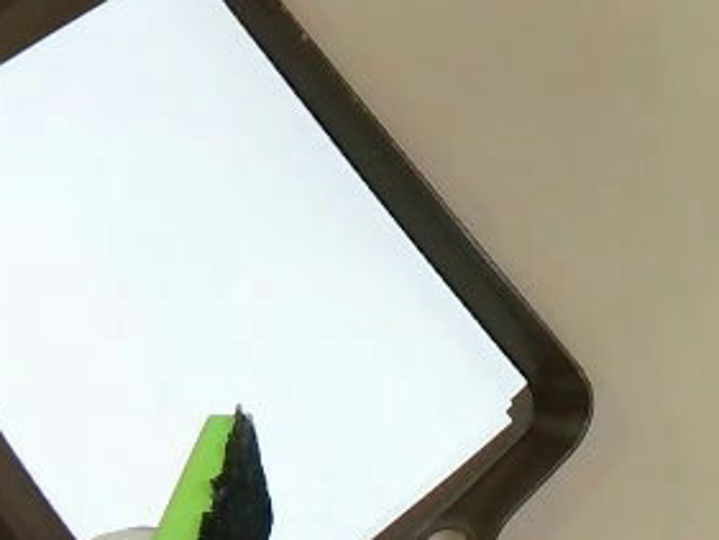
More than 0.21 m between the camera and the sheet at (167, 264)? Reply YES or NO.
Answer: YES.
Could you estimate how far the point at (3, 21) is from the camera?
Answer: 0.463 m or so.
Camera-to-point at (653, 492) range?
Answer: I'd estimate 0.493 m.
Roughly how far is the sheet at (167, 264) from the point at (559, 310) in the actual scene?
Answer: Around 0.213 m, point to point.
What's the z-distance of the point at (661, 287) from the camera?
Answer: Somewhere near 0.520 m.
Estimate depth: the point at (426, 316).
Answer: 0.480 m from the camera.
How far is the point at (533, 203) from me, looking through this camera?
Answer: Somewhere near 0.513 m.
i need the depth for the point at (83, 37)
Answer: It's about 0.471 m away.
